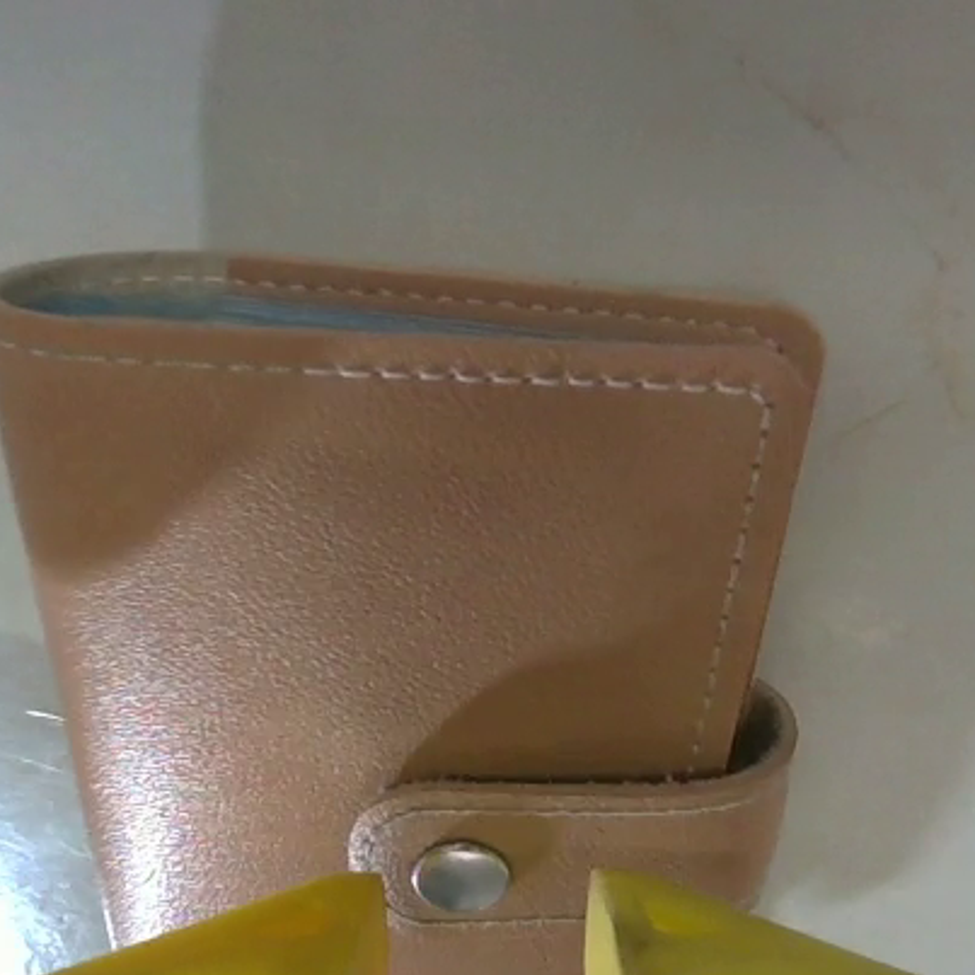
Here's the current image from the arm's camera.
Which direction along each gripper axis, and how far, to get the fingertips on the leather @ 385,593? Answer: Left: 0.009 m, then up: 0.033 m, then forward: 0.007 m
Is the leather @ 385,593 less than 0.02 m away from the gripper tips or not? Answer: No
